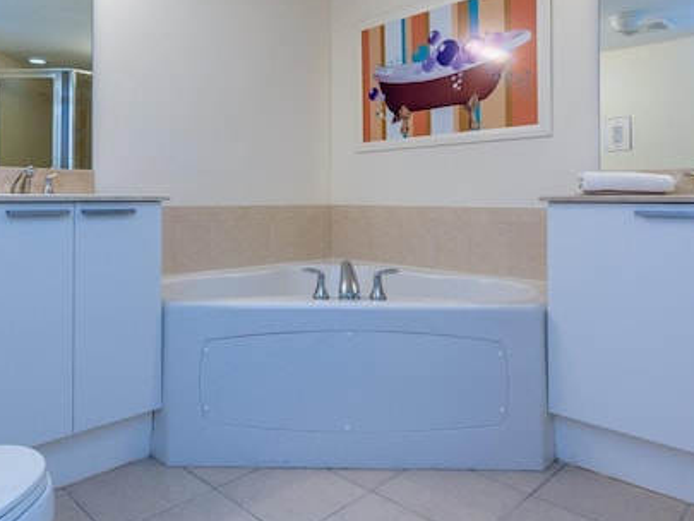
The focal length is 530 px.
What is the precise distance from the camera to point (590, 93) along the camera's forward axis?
2.24m

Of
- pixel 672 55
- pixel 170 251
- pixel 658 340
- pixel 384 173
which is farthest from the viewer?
pixel 384 173

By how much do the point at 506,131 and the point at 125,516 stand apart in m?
2.14

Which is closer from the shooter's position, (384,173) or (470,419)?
(470,419)

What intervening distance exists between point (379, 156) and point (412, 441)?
1596 millimetres

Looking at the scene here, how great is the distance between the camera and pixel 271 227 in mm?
2877

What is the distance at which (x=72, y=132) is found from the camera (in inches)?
81.0

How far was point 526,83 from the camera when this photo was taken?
7.90 feet

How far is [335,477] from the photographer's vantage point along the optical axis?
1.86 m

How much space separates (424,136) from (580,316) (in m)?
1.27

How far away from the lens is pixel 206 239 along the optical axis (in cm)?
258

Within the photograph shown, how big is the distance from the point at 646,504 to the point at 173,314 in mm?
1639

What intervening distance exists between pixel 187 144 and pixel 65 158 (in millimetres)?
588

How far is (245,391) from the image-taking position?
1890 mm

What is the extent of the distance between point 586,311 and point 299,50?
6.79ft

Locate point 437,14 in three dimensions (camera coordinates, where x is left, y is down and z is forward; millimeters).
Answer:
(-463, -1269, 2650)

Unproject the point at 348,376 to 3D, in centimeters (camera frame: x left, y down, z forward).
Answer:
(0, 40, 190)

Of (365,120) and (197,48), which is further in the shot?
(365,120)

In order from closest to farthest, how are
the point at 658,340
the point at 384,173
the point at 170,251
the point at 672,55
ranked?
the point at 658,340
the point at 672,55
the point at 170,251
the point at 384,173

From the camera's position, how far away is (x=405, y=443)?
6.30 ft

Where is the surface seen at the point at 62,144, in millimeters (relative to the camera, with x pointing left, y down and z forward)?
(1161, -471, 2031)

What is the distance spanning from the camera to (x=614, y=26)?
2.16 metres

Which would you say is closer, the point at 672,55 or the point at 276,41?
the point at 672,55
